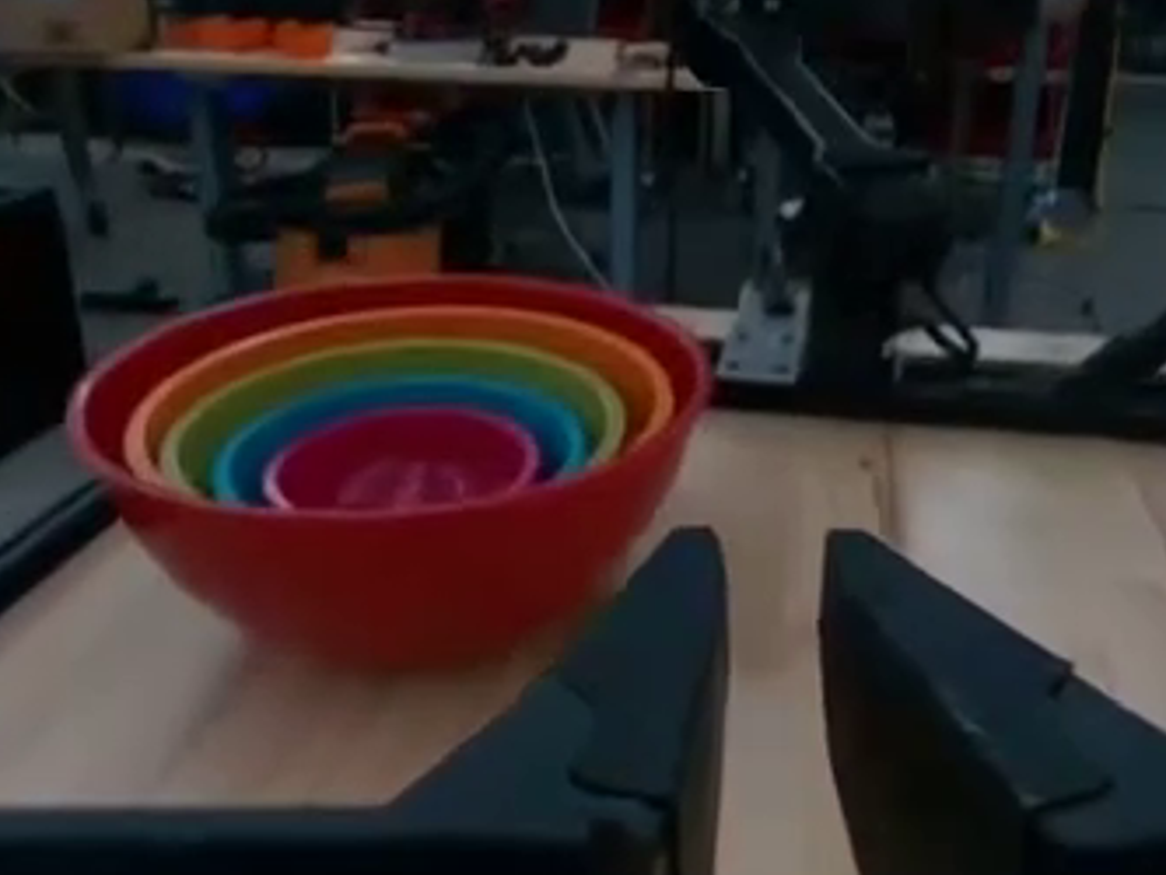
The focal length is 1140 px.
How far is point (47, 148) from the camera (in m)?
4.127
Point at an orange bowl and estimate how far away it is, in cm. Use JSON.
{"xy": [579, 341], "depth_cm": 54.9}
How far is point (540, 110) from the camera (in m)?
3.108
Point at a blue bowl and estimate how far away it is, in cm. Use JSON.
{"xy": [509, 400], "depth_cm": 54.3}
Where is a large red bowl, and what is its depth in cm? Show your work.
Pixel: (397, 593)
Edges: (96, 472), (674, 472)
Span in the image = 674 - 96 = 578 px
Physical span ≈ 20.6 cm
Depth = focal length * physical span / span in the image = 1140 * 20.6 / 578 = 40.6 cm
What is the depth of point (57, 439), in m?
2.589
